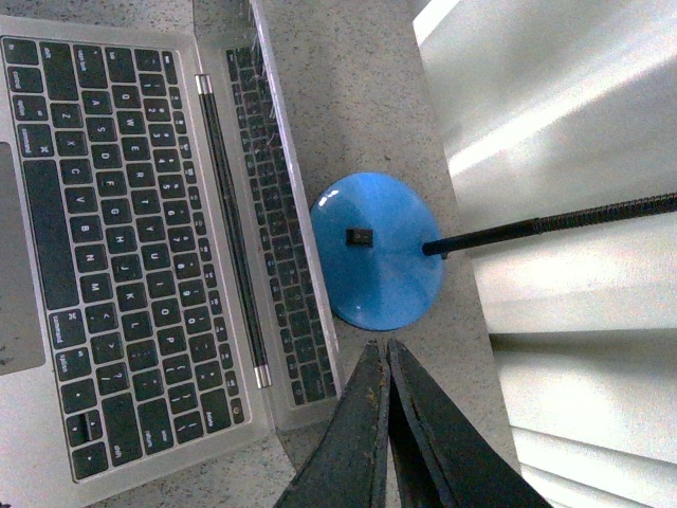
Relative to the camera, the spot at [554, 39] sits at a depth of 14.5 inches.
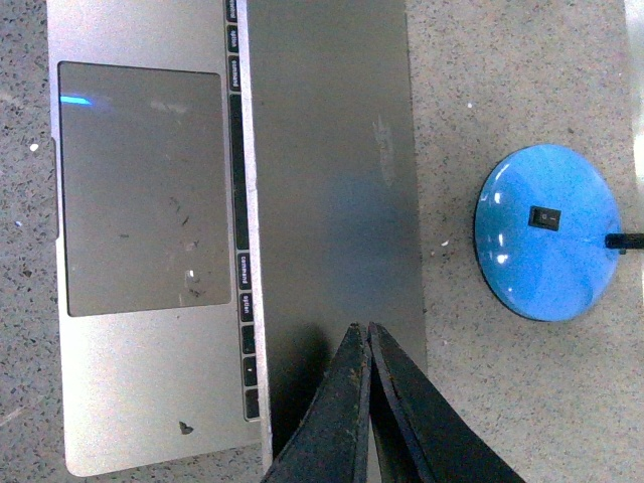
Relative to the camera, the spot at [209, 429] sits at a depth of 9.1 inches.
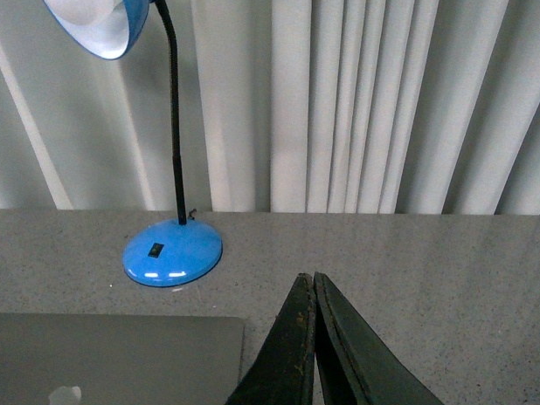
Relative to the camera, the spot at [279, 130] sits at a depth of 20.6 inches.
